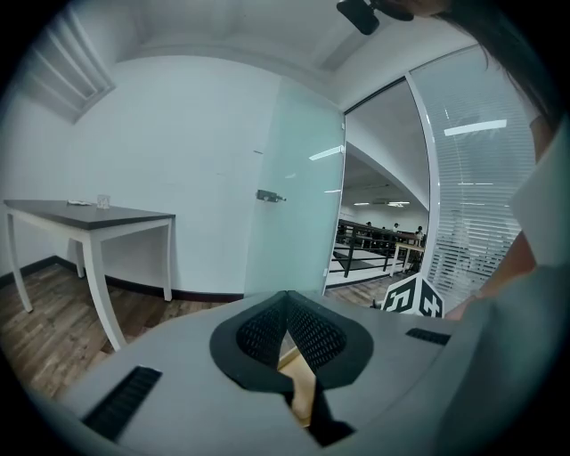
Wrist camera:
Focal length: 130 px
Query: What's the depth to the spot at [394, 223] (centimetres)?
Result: 433.6
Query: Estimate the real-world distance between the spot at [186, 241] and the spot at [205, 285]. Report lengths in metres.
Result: 0.453
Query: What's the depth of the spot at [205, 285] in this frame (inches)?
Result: 44.1
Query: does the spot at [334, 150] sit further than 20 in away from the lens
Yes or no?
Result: yes
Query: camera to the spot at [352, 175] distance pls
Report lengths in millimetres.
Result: 4358
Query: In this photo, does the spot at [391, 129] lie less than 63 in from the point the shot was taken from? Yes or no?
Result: no
